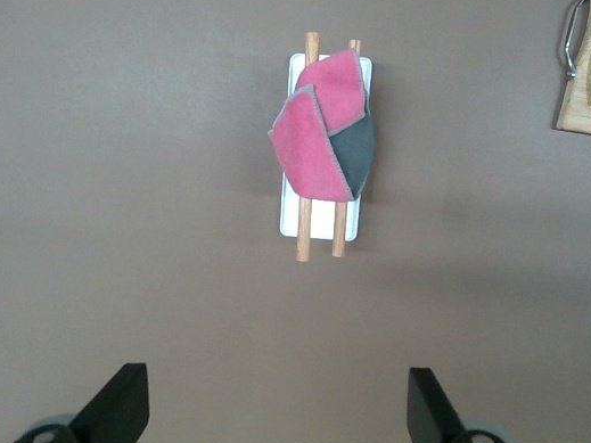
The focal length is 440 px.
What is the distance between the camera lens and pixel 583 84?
543 millimetres

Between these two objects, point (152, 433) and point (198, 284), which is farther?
point (152, 433)

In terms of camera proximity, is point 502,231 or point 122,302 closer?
point 502,231

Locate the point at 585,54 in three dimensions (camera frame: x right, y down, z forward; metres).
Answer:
(0.363, -0.209, 0.538)

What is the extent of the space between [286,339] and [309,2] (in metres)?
0.461

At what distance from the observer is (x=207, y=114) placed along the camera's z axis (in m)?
0.598

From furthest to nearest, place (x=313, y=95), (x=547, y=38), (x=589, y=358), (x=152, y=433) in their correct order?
(x=152, y=433) > (x=589, y=358) > (x=547, y=38) > (x=313, y=95)

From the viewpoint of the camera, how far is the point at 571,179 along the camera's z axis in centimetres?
57.4

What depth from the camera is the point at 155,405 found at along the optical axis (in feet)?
2.228

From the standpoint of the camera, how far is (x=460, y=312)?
617 millimetres

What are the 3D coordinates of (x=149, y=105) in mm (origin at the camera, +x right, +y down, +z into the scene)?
(-197, -157, 602)

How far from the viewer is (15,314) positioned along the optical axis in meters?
0.670

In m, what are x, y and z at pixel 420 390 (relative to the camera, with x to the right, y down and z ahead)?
(0.038, 0.052, 0.133)

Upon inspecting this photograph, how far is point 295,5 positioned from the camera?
56.6 centimetres

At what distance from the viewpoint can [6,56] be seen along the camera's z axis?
23.84 inches

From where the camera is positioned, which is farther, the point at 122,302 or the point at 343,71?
the point at 122,302

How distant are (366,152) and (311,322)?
26.9 cm

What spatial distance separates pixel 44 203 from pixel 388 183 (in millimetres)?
487

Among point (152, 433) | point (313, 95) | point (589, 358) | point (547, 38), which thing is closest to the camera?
point (313, 95)

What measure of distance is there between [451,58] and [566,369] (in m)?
0.467

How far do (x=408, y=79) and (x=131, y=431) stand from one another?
0.537 m

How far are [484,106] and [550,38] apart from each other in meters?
0.114

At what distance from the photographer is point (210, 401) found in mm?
671
